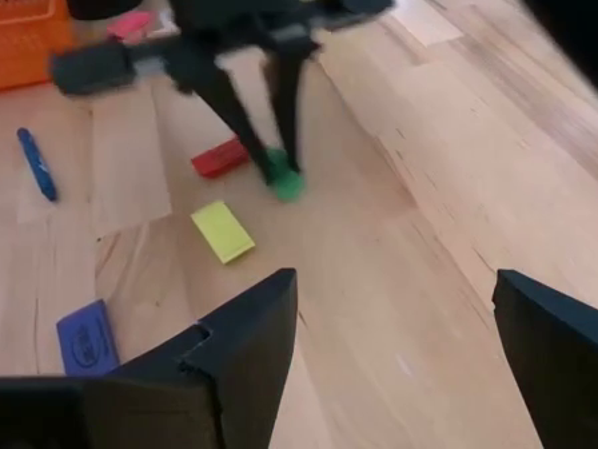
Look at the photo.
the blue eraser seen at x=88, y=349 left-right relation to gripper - Left
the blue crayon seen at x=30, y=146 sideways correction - Left 24.6 cm
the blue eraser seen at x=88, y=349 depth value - 20.4 cm
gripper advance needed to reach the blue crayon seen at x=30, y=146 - 20.7 cm
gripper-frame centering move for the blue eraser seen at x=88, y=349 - Left 13.9 cm and down 7.7 cm
